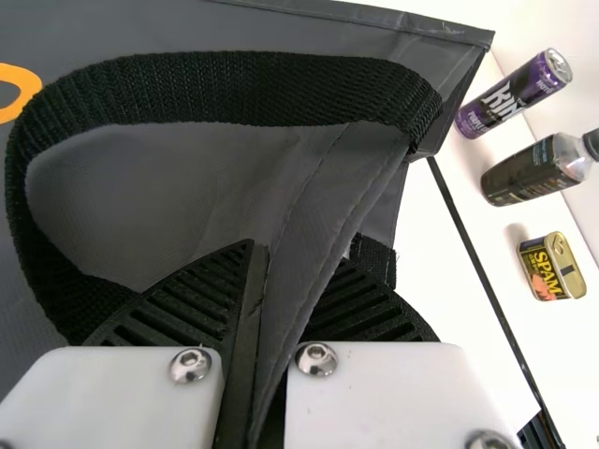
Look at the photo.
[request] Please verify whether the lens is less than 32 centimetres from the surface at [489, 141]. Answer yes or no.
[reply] No
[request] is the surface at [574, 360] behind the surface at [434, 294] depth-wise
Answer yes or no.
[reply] Yes
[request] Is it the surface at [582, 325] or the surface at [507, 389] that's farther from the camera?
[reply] surface at [582, 325]
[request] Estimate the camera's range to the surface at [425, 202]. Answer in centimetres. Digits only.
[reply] 51.2
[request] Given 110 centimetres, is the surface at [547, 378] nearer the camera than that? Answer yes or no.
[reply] Yes
